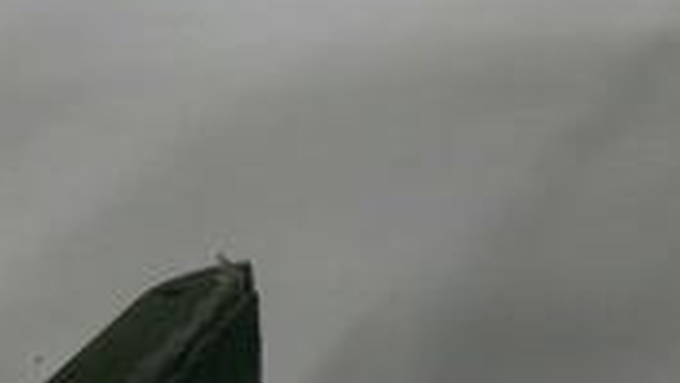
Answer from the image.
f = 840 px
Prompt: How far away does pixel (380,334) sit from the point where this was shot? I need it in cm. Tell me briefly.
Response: Pixel (380,334) sits 18.0 centimetres from the camera.

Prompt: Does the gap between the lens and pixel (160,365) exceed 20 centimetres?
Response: No

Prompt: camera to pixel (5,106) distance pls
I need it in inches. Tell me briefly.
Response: The camera is separated from pixel (5,106) by 10.5 inches.

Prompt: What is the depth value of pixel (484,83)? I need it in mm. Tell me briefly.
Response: Pixel (484,83) lies at roughly 230 millimetres from the camera.

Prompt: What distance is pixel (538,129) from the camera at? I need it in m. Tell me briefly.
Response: From where the picture was taken, pixel (538,129) is about 0.213 metres away.

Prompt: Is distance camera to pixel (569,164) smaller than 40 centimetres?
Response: Yes

